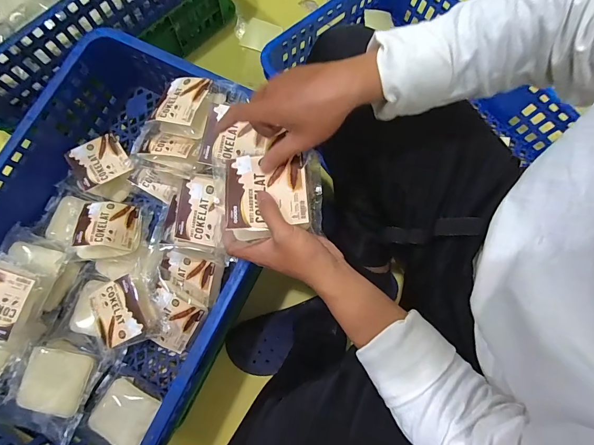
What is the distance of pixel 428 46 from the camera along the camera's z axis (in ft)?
1.02

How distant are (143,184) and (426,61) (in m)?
0.47

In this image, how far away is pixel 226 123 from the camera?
37.3 centimetres

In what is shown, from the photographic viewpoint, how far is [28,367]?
48.4 centimetres

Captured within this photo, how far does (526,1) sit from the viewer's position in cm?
29.6

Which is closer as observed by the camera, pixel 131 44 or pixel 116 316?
pixel 116 316

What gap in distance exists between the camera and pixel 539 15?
11.54 inches

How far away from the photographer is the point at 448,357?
33.0 centimetres

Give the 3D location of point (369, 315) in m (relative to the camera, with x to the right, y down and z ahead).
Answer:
(0.072, 0.093, 0.338)

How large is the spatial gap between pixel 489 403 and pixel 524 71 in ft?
1.03

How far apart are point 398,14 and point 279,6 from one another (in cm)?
30.7

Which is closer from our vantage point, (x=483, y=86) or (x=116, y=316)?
(x=483, y=86)

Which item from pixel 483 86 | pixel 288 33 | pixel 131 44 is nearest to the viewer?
pixel 483 86

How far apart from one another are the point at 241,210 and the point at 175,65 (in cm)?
31.1

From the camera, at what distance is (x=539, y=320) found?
0.24m

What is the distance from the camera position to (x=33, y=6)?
0.62 meters

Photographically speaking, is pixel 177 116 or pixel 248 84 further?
pixel 248 84

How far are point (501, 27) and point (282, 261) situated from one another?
29.0cm

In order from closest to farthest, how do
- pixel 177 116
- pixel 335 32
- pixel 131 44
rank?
1. pixel 177 116
2. pixel 131 44
3. pixel 335 32

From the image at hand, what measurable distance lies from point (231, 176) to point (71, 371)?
0.40 metres

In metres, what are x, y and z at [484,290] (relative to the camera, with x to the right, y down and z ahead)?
(0.170, 0.062, 0.313)

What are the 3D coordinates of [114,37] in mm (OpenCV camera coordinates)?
(-297, -300, 525)

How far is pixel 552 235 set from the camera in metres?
0.27
